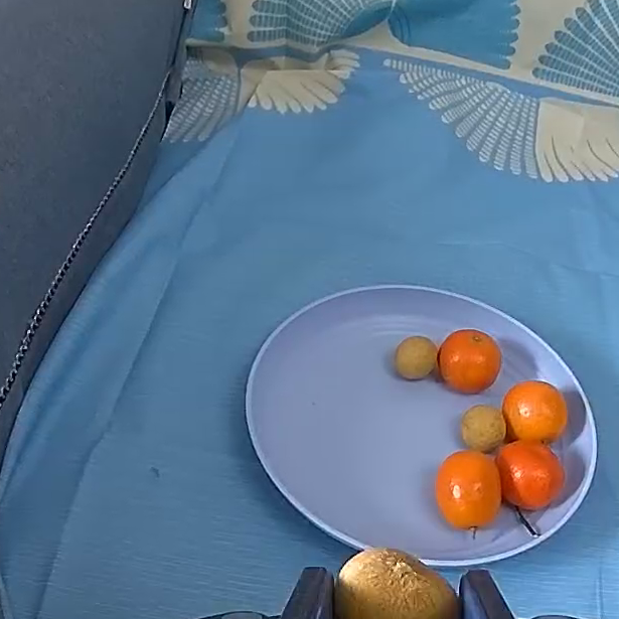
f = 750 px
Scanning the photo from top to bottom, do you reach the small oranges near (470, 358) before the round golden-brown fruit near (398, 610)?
yes

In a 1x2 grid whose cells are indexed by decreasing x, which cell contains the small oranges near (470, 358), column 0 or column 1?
column 0

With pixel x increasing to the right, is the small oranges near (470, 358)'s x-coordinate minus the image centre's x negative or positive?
positive

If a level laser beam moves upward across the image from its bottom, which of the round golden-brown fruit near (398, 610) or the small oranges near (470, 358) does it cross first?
the round golden-brown fruit

